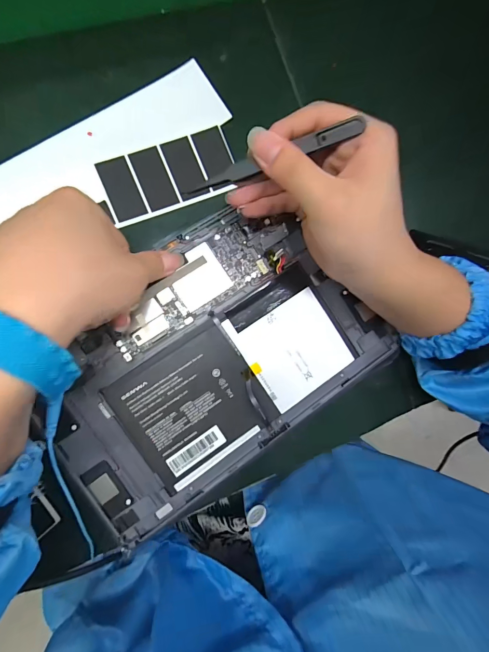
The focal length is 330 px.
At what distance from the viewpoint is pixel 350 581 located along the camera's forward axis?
0.212 m

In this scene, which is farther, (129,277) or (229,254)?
(229,254)

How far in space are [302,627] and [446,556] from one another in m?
0.101

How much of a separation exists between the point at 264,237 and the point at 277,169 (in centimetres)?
7.1

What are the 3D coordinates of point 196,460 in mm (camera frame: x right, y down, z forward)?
(-35, 98, 238)

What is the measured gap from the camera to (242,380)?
0.247m

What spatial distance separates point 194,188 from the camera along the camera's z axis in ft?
0.890

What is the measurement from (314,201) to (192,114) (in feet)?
0.511

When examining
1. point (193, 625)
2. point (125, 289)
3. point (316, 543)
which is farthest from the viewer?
point (316, 543)

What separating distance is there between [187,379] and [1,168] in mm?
211

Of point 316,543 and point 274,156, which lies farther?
point 316,543

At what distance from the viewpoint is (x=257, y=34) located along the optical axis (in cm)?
28.4

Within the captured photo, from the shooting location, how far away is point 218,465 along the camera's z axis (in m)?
0.241

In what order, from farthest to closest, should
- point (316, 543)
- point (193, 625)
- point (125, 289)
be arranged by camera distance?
point (316, 543) > point (193, 625) > point (125, 289)

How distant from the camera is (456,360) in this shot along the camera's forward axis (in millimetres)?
260

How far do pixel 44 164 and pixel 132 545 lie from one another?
0.286 m

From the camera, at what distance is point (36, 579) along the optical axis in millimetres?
232

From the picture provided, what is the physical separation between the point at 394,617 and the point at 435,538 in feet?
0.188

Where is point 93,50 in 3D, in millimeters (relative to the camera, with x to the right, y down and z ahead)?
(-122, -221, 264)

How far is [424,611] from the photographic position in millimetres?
186

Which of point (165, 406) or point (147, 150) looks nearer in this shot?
point (165, 406)

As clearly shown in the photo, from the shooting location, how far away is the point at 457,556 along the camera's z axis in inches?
8.17

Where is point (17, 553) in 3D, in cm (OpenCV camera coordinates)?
(-10.5, 10.6, 15.2)
